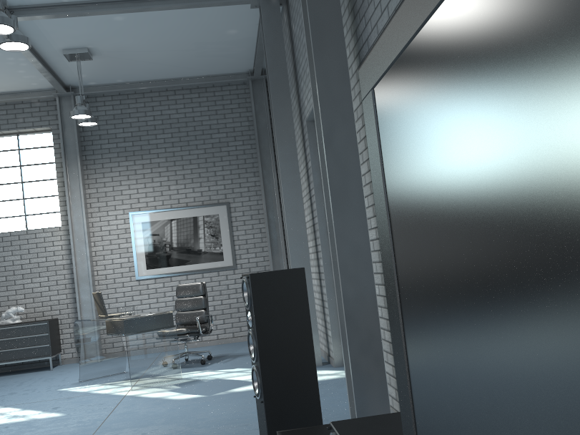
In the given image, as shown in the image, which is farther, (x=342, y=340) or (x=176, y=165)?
(x=176, y=165)

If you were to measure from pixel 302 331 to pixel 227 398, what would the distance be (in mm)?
2955

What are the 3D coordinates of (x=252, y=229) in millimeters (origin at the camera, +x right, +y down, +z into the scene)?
(-574, 180, 9606)

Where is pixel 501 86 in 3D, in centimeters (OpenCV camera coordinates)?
(20, -13, 62)

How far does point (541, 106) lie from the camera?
1.80 feet

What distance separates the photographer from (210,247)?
951cm

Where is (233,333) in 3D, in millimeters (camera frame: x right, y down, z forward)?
(-846, 1740, 9445)

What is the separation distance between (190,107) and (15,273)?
3.55 metres

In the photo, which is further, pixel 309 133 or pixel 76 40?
pixel 76 40

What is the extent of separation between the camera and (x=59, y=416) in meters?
5.38

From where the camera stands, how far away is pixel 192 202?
31.4 feet

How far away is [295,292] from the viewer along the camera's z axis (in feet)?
8.72

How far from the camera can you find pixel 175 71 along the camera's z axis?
30.0ft

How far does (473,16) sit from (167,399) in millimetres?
5402

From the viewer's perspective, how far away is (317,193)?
20.9ft

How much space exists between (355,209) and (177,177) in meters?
6.20

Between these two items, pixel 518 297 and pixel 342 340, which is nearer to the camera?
pixel 518 297

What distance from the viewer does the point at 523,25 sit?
56 cm

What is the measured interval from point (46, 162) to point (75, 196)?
856 millimetres

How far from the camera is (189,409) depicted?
5.06 metres

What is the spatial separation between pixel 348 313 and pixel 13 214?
734 cm

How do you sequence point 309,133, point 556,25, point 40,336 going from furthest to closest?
point 40,336 > point 309,133 > point 556,25

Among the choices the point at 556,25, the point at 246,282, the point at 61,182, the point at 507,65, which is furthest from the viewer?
the point at 61,182
